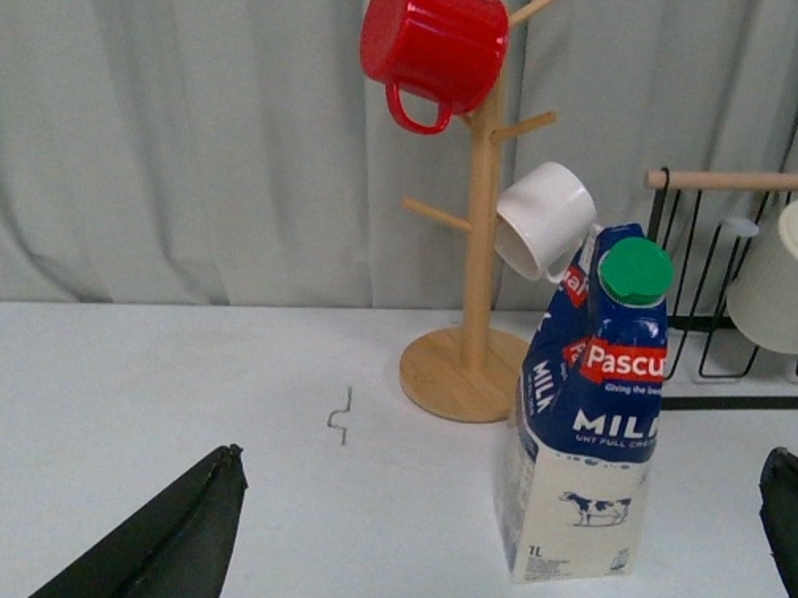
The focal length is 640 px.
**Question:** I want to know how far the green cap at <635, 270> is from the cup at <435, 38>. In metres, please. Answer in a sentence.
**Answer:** Taking depth into account, the green cap at <635, 270> and the cup at <435, 38> are 0.180 metres apart.

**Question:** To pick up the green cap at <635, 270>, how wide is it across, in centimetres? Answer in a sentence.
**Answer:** The real-world width of the green cap at <635, 270> is close to 3.1 centimetres.

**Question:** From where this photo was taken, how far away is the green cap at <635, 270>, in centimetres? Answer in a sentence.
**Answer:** The green cap at <635, 270> lies at roughly 27.8 centimetres from the camera.

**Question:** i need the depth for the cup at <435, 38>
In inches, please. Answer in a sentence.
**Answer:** The distance between the lens and the cup at <435, 38> is 14.0 inches.

